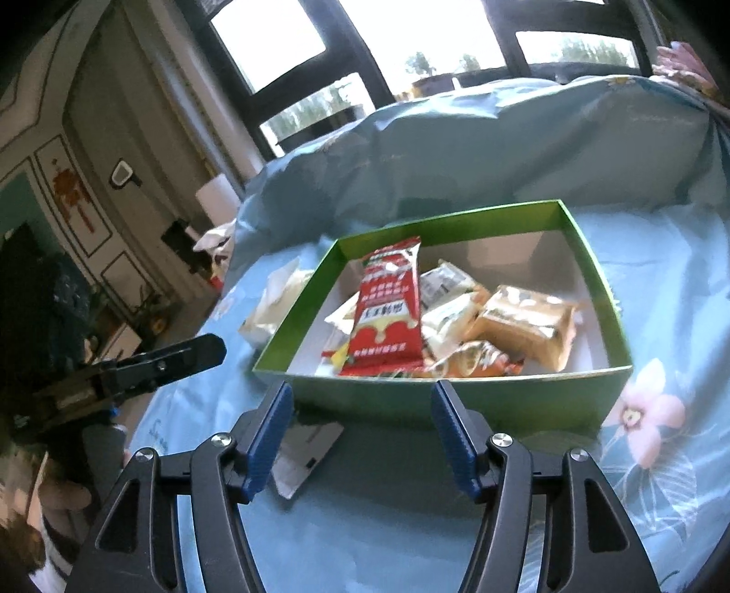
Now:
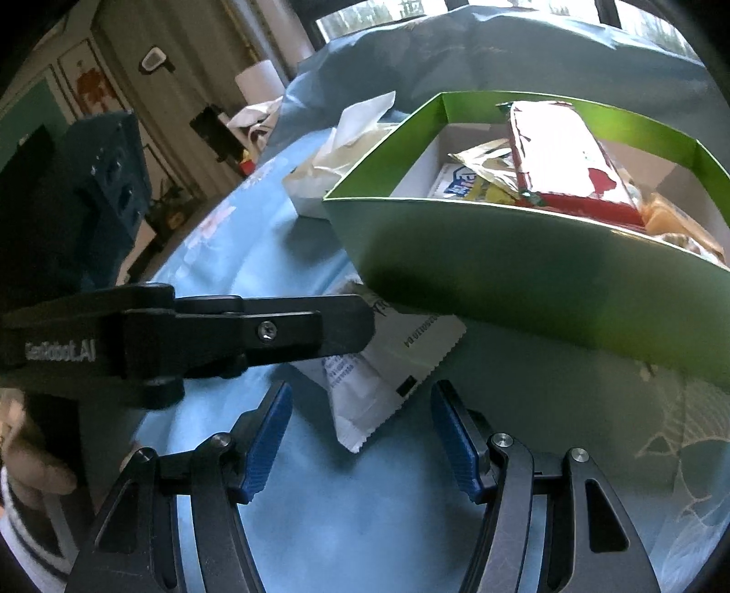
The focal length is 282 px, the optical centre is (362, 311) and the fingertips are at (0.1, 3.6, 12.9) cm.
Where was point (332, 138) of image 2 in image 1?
[265, 297]
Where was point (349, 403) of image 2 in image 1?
[281, 473]
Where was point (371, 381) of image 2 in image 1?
[291, 462]
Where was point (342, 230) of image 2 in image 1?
[268, 383]
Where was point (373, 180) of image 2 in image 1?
[285, 346]
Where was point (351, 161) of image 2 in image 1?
[276, 321]
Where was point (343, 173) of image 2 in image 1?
[271, 333]
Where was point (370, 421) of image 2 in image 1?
[295, 482]
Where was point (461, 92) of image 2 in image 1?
[352, 235]
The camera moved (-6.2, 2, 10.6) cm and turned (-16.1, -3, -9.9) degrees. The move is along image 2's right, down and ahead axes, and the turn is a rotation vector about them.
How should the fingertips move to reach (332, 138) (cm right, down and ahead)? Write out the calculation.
In image 1: (265, 297)
Lens distortion: too large to triangulate
Depth ≈ 20.3 cm
Right of the camera ≈ -2.5 cm
Down from the camera ≈ -14.5 cm
Offset = (right, down, depth) - fingertips = (-2.5, -14.5, 20.3) - (0.1, 3.6, 12.9) = (-2.6, -18.1, 7.4) cm
If I closed now, would that point be between the fingertips? no
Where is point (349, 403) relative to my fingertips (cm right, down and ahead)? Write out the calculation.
In image 1: (281, 473)
Lens distortion: too large to triangulate
Depth ≈ 11.0 cm
Right of the camera = (x - centre x) * depth / focal length = (349 - 362) * 11.0 / 282 = -0.5 cm
Down from the camera = (y - centre y) * depth / focal length = (403 - 311) * 11.0 / 282 = 3.6 cm
Offset = (right, down, depth) - fingertips = (-0.5, 3.6, 11.0) - (0.1, 3.6, 12.9) = (-0.6, 0.0, -1.9) cm
If I closed now, would that point be between the fingertips? yes
